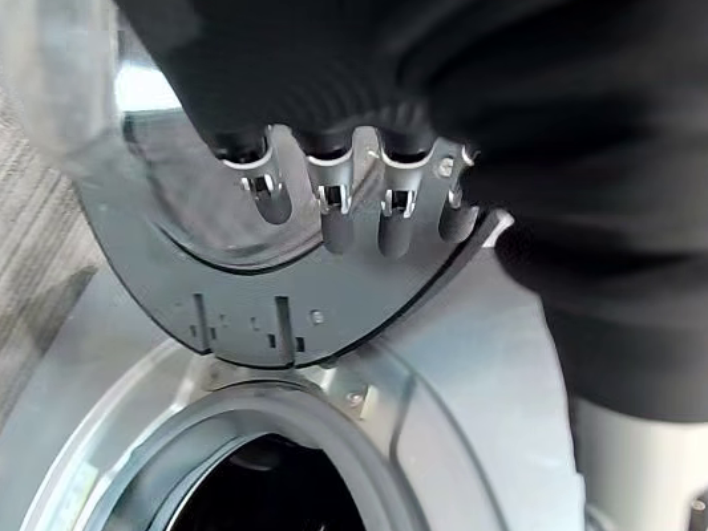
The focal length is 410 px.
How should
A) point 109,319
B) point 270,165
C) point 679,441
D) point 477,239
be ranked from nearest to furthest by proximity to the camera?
point 679,441 → point 270,165 → point 477,239 → point 109,319

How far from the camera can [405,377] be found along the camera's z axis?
243mm

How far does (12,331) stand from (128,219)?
10.60 inches

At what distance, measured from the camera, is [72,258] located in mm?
517

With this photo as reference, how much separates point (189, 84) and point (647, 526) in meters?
0.109

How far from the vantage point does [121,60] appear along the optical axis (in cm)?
23.6

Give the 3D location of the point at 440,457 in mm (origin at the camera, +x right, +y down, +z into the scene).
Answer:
(46, 103, 209)

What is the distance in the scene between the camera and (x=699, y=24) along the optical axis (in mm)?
38

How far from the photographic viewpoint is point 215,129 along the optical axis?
0.094 m

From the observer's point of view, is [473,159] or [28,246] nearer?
[473,159]

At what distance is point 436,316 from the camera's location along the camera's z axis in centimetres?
25.3

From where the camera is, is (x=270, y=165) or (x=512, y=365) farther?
(x=512, y=365)

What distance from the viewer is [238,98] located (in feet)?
0.265

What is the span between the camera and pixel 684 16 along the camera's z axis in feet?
0.125

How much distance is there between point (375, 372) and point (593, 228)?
218 millimetres

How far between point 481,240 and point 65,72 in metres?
0.229

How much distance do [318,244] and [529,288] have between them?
0.590 ft

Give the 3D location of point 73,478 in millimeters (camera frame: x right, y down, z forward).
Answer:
(-240, 183, 346)

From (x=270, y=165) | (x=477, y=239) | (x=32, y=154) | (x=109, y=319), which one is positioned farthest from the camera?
(x=32, y=154)

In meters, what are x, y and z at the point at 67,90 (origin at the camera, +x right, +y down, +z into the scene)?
(-0.150, -0.090, 0.233)

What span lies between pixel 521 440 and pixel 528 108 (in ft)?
0.614

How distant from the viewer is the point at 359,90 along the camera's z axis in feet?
0.234

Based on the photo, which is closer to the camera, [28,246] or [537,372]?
[537,372]
